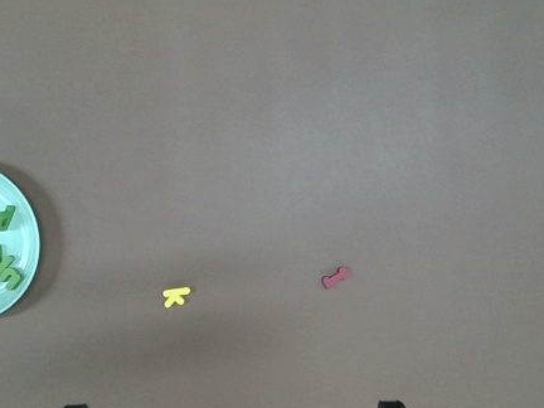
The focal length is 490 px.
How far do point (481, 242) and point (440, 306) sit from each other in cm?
9.6

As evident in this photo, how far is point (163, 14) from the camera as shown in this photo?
602mm

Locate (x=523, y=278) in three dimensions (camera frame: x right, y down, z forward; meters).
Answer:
(0.319, 0.096, 0.615)

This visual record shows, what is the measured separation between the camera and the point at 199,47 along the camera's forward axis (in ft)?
1.977

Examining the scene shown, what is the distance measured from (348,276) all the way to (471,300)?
0.162m

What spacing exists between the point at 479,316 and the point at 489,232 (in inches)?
4.26

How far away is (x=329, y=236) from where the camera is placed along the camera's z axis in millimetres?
609

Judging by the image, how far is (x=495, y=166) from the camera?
612mm

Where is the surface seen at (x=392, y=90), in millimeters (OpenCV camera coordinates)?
(148, -139, 609)

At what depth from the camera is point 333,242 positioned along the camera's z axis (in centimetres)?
60.9

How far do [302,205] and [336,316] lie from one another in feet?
0.481

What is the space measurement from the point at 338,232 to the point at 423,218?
0.357 feet

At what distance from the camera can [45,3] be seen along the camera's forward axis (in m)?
0.598

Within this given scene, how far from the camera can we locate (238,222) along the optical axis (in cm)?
60.6

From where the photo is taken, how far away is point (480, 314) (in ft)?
2.015

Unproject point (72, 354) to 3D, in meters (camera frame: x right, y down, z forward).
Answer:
(-0.254, 0.191, 0.604)

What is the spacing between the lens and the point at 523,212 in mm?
614

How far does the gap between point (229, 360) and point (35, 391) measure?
25.2cm
